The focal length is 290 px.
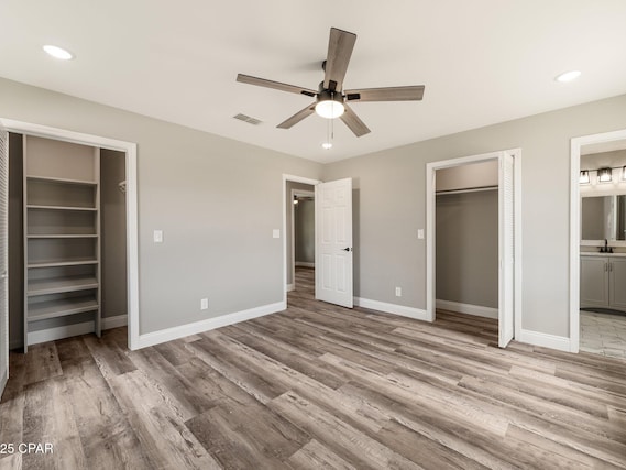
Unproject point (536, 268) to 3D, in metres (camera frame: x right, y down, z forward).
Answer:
(2.48, 0.37, 3.05)

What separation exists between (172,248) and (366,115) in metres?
2.71

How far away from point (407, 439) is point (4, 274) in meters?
3.26

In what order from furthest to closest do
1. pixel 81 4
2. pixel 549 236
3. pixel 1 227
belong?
pixel 549 236, pixel 1 227, pixel 81 4

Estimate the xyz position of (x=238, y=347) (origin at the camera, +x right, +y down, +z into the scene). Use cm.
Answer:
(-81, 123, 317)

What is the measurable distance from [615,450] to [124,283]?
4990 mm

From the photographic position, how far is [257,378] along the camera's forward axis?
8.20ft

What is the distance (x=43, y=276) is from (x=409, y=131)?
4827 millimetres

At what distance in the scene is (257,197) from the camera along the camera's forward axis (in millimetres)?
4285

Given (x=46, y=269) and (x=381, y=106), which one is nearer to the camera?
(x=381, y=106)

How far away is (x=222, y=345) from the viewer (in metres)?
3.24

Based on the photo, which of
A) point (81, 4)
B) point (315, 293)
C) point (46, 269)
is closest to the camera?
point (81, 4)

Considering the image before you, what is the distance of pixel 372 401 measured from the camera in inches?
83.3

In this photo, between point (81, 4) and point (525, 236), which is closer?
point (81, 4)

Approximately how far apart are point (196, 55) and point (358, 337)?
3156 mm

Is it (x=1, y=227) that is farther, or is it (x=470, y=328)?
(x=470, y=328)

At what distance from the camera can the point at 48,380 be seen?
2.54 metres

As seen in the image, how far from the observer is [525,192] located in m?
3.11

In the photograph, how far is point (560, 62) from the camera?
2076mm

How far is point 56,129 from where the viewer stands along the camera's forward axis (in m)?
2.70

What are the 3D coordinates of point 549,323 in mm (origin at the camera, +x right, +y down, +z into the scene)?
(2572, 955, 2979)

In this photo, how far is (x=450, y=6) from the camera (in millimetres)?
1594

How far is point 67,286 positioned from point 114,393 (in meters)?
1.76
